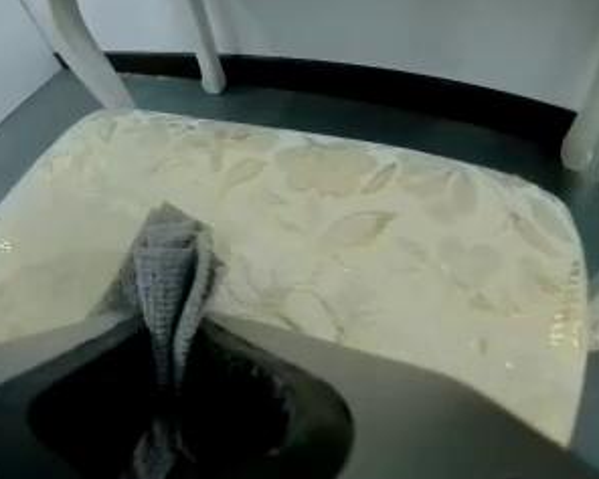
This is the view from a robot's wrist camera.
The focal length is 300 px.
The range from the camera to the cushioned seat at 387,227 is 5.0 in.
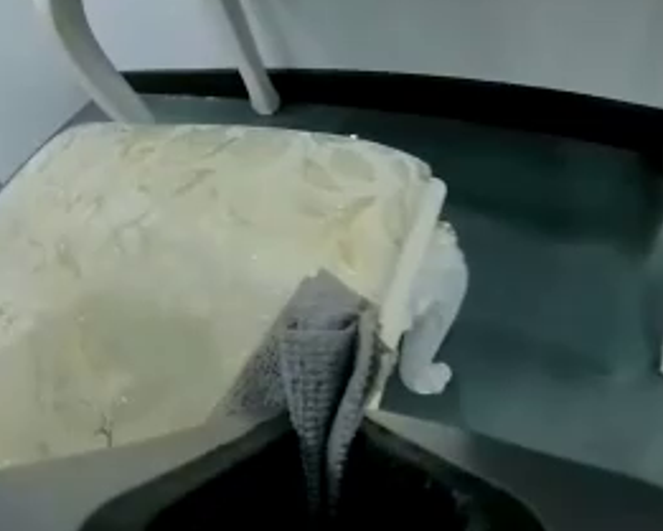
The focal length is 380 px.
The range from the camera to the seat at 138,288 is 6.1 in.
